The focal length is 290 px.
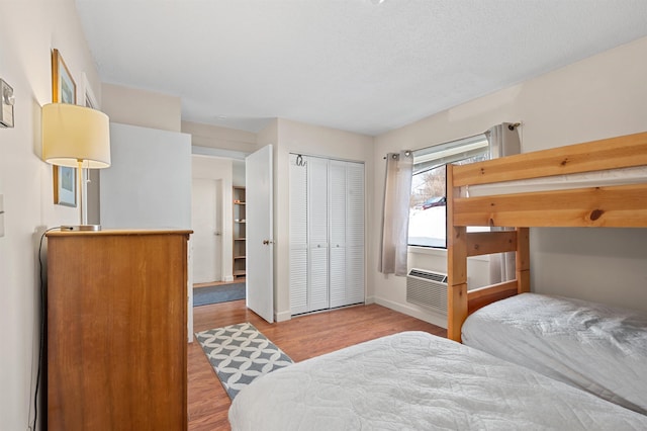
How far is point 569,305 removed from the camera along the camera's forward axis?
1.89 meters

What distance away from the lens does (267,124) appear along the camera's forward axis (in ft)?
12.1

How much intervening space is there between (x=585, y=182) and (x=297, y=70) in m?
2.03

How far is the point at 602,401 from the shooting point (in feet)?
3.19

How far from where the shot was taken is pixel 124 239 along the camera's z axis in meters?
1.16

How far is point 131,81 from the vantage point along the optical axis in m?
2.55

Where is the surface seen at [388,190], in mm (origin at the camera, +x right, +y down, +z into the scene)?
(828, -315, 3713)

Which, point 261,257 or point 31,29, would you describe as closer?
point 31,29

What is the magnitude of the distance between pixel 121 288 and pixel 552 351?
6.63 feet

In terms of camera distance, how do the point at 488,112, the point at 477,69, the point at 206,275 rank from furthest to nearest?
the point at 206,275, the point at 488,112, the point at 477,69

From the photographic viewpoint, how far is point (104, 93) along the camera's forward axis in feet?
8.46

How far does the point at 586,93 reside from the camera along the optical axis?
217 centimetres

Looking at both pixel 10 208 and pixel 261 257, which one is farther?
pixel 261 257

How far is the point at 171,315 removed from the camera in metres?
1.21

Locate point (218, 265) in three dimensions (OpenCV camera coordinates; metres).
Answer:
(-2.06, 0.98, 5.74)

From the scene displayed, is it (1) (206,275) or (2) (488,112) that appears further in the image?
(1) (206,275)

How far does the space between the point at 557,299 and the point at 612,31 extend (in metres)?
1.77

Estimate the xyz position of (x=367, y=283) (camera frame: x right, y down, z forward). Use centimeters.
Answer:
(62, 97, 415)

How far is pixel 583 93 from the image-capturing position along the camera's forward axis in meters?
2.19

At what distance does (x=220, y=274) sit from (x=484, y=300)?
4.85 meters

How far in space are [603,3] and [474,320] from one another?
6.33 ft

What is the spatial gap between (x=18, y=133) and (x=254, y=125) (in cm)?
294

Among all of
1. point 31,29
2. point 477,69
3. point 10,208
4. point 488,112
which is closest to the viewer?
point 10,208
